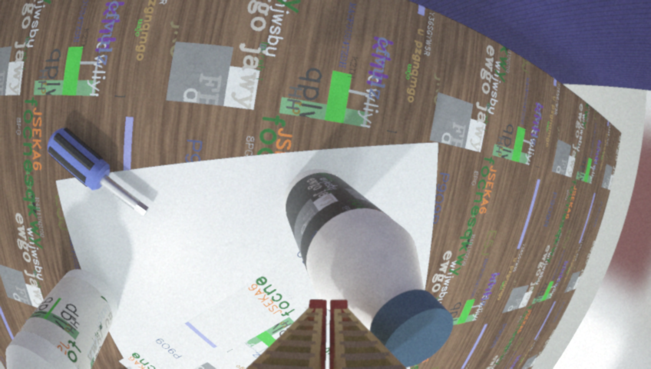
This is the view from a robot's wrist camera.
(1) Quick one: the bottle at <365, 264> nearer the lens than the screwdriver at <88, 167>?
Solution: yes
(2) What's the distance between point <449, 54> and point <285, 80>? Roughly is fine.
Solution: 162 mm
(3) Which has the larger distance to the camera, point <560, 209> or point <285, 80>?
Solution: point <560, 209>
